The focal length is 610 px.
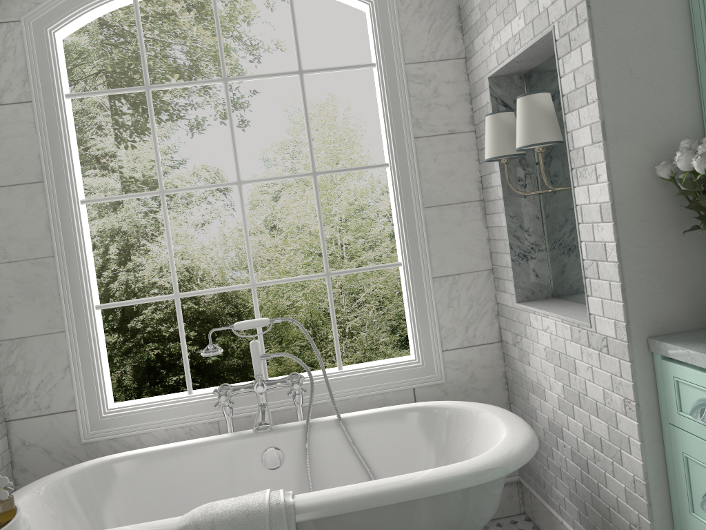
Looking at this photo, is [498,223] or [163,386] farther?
[163,386]

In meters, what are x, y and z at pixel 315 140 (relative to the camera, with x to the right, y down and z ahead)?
(-0.50, -1.32, 8.19)

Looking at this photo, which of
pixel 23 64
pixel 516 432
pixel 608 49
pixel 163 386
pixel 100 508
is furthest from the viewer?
pixel 163 386

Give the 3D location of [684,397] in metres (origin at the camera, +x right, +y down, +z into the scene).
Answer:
(1.03, 0.49, 1.89)

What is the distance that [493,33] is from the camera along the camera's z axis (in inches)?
110

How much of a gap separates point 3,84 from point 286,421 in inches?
83.8

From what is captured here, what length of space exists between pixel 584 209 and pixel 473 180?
1.05m

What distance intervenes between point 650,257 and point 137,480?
7.50ft

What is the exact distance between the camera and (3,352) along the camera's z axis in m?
2.92

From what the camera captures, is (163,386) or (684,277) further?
(163,386)

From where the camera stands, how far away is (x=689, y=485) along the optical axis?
192cm

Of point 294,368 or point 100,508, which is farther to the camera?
point 294,368

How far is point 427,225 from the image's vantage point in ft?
10.4

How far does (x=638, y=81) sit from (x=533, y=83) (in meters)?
0.87

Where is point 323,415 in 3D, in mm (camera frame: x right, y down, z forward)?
(-153, 898, 3109)

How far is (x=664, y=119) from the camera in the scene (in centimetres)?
203

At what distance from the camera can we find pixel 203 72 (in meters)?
8.00

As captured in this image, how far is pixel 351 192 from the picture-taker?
826cm

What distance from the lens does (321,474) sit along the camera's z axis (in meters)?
2.79

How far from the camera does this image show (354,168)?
315 cm

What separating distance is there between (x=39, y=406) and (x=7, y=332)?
39 centimetres

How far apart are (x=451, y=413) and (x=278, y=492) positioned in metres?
1.03

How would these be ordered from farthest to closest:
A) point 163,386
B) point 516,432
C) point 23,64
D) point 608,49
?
point 163,386
point 23,64
point 516,432
point 608,49
